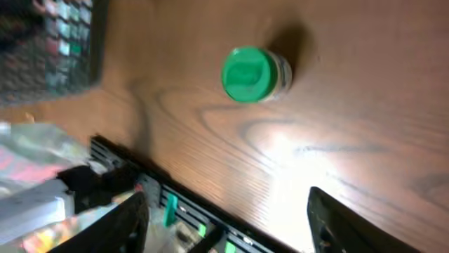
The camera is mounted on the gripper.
For the jaws to point directly at the green lid located at (250,69), the camera frame direction is up.
The side-to-side move that centers the gripper on the green lid located at (250,69) is 31 mm to the right.
Along the gripper's pointing direction, the green lid located at (250,69) lies ahead of the fingertips by 193 mm.
